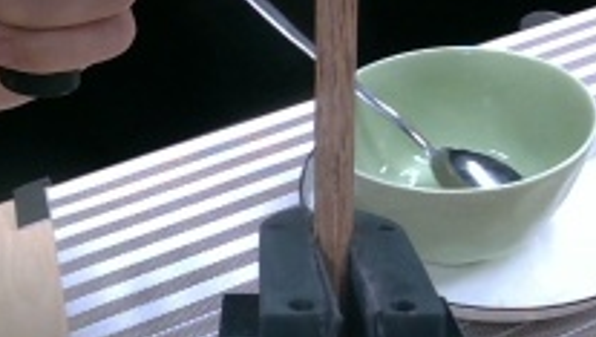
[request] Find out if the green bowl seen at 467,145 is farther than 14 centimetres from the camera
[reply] yes
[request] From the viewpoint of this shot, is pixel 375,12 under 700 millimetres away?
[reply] no
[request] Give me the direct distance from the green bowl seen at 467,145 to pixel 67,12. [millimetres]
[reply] They're about 225 millimetres apart.
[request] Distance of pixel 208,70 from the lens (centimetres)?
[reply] 126.4 centimetres.
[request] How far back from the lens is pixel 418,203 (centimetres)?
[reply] It's 24.5 centimetres away.
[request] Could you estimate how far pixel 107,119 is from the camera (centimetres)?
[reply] Its depth is about 119.5 centimetres.
